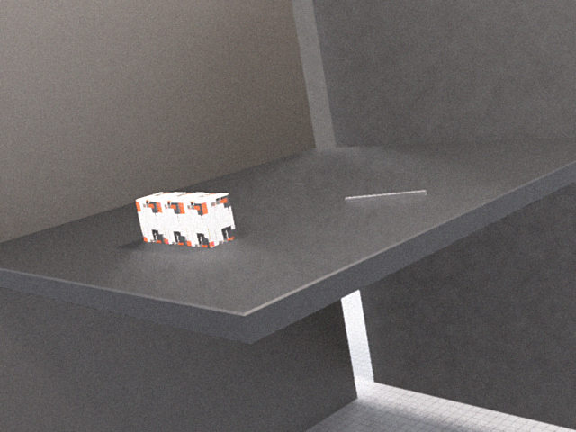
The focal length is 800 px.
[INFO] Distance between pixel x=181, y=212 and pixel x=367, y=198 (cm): 26.2
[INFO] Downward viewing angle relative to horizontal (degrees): 12
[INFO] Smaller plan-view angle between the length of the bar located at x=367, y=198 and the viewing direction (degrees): 66
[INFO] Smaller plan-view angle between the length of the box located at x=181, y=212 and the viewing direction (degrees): 42
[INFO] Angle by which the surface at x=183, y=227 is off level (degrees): 90
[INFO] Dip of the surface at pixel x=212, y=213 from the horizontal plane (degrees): 90
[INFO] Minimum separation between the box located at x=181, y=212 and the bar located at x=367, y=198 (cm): 18.1
